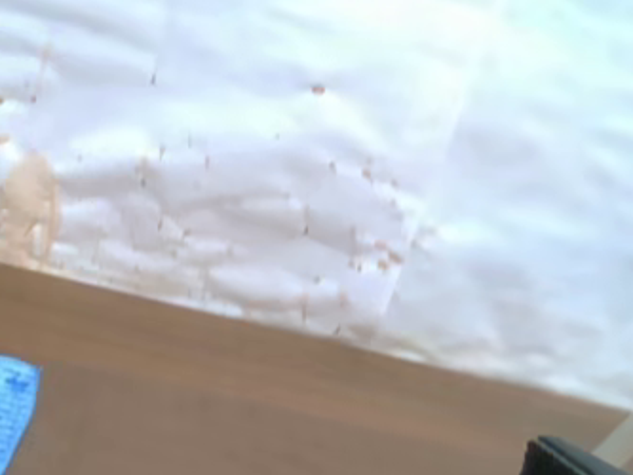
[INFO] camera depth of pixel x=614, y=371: 77.8cm
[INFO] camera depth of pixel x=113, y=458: 39.0cm
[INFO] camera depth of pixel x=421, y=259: 67.7cm
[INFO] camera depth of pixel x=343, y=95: 60.8cm
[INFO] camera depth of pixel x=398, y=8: 59.5cm
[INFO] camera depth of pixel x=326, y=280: 66.1cm
